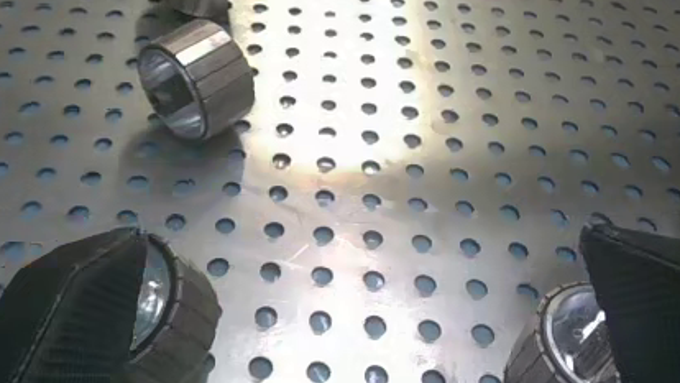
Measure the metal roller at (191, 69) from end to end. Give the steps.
True span: about 3.3 cm
Endpoints: (171, 33), (224, 128)
Span in the image = sqrt((224 - 171)^2 + (128 - 33)^2) = 109 px
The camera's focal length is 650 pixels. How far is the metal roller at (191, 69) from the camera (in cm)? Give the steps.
Distance from the camera = focal length * true span / span in the image = 650 * 3.3 / 109 = 19.7 cm
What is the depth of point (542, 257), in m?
0.192
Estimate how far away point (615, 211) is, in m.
0.206
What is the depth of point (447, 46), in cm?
25.9
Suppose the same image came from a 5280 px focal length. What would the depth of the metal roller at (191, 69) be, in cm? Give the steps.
Distance from the camera = focal length * true span / span in the image = 5280 * 3.3 / 109 = 159.9 cm
